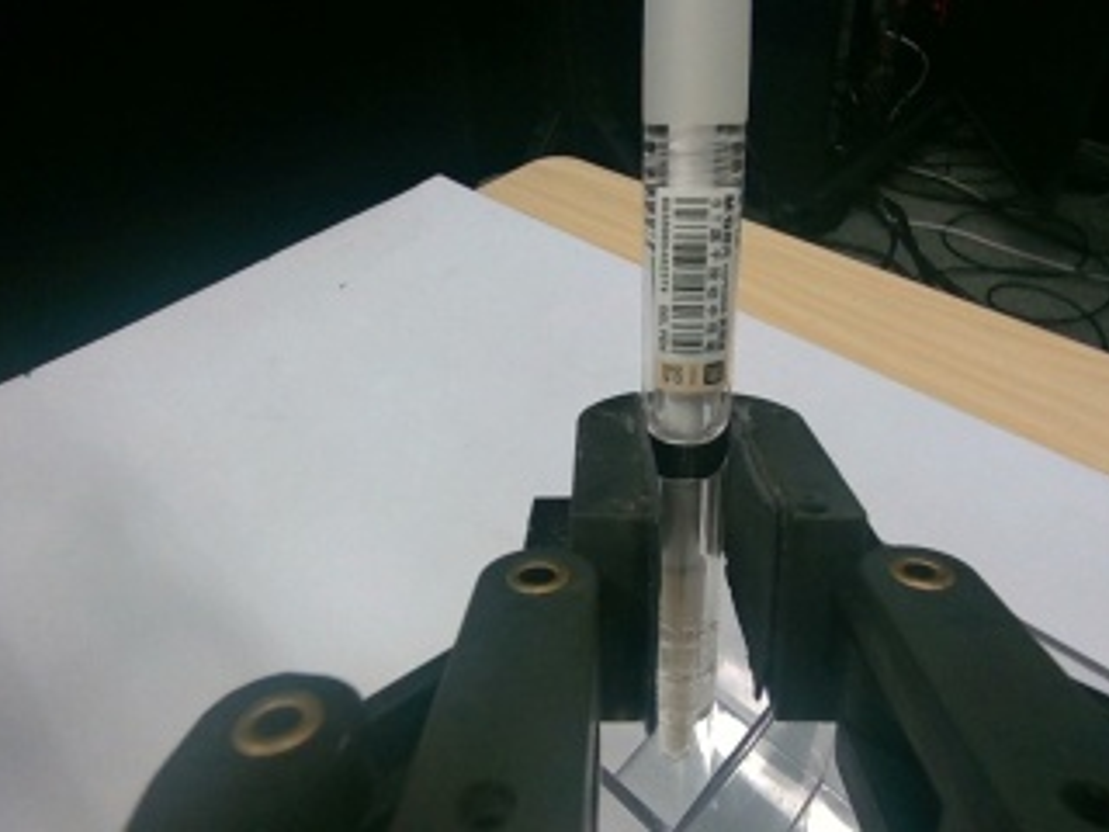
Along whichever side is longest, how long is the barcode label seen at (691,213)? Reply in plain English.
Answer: The longest measurement of the barcode label seen at (691,213) is around 0.9 inches.
